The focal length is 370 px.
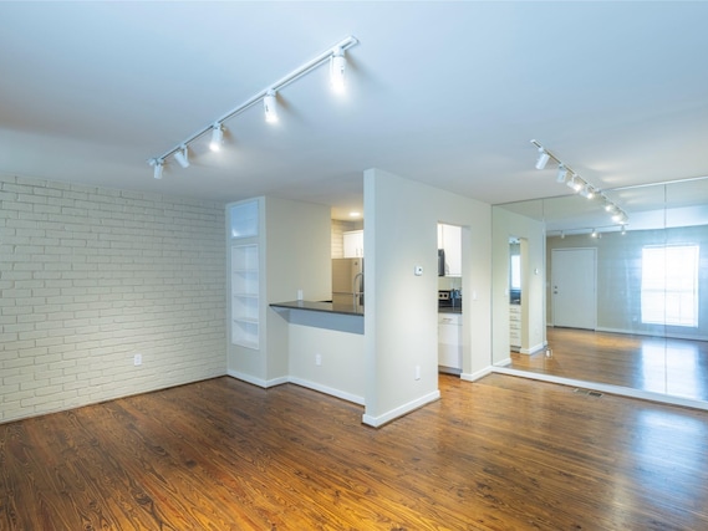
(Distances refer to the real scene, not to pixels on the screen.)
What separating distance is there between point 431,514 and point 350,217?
4.80m

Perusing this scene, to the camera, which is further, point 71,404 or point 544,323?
point 544,323

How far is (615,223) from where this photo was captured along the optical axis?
17.0ft

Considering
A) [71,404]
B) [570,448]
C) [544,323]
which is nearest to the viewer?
[570,448]

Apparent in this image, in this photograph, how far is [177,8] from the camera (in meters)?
1.34

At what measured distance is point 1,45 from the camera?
1531 mm

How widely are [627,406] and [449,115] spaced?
3774 mm

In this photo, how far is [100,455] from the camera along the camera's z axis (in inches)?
116

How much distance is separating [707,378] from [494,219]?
3.05m

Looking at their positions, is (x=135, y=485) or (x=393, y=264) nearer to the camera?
(x=135, y=485)

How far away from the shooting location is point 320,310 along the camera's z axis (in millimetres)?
4170

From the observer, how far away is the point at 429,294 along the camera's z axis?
4.17m

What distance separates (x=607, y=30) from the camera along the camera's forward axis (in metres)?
1.52

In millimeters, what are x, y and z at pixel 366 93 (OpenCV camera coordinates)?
(64, -919, 2007)

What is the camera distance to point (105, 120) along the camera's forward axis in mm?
2325

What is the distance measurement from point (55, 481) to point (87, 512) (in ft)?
1.87

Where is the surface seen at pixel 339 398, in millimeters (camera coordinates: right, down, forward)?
(-177, 1530, 4302)

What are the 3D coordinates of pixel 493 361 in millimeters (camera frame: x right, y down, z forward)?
(1991, 1374, 5432)

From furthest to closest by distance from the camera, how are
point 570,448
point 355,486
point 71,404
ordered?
1. point 71,404
2. point 570,448
3. point 355,486

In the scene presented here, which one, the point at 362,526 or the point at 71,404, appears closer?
the point at 362,526

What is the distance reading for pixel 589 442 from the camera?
320 cm

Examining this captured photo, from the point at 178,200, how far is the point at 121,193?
66cm

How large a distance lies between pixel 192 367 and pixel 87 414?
50.5 inches
